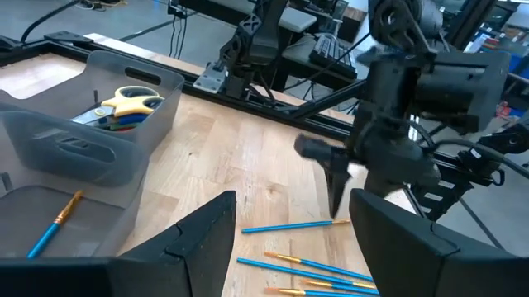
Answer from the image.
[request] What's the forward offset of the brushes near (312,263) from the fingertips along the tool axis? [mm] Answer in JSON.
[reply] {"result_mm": 144}
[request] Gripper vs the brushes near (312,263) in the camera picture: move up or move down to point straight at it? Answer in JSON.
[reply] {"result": "down"}
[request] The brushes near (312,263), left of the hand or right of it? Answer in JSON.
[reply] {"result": "right"}
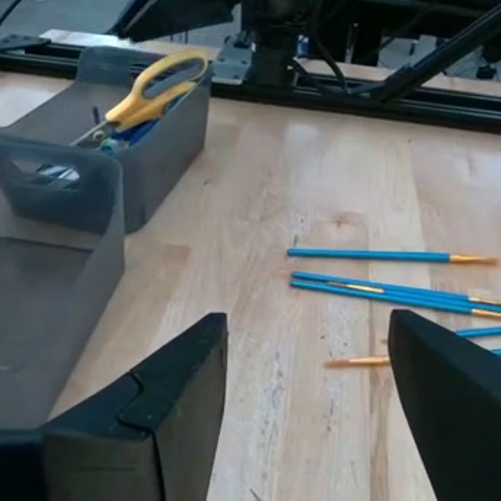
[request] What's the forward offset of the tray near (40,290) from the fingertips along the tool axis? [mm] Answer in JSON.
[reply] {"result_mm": 202}
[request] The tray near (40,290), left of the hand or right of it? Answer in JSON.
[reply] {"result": "left"}
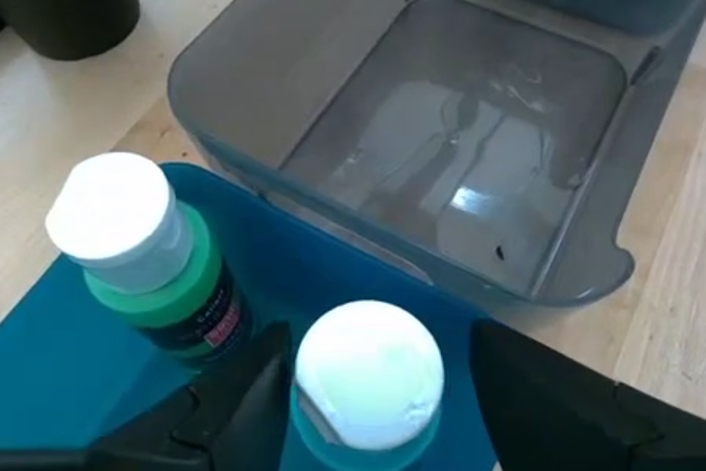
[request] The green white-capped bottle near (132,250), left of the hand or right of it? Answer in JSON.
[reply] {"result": "left"}
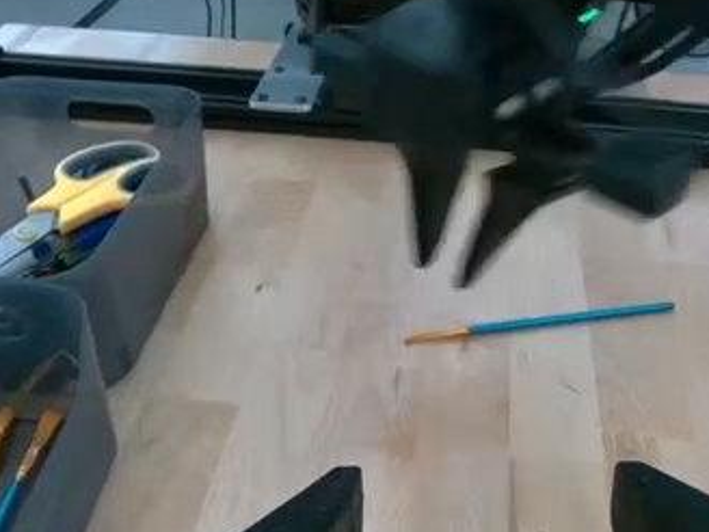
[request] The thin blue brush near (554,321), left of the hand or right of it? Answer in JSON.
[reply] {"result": "right"}
